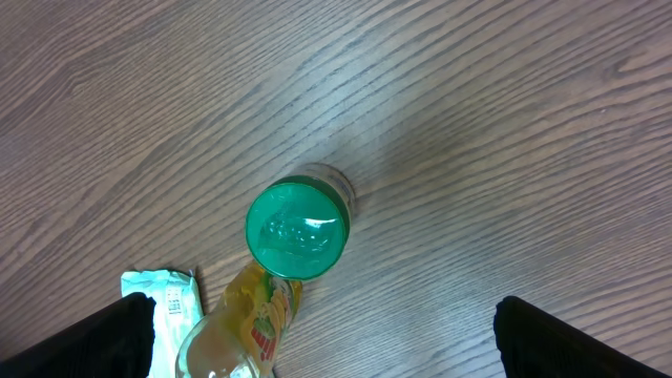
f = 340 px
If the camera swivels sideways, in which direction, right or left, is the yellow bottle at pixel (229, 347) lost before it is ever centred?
Right
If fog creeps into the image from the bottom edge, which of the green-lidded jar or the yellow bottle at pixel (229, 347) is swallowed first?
The yellow bottle
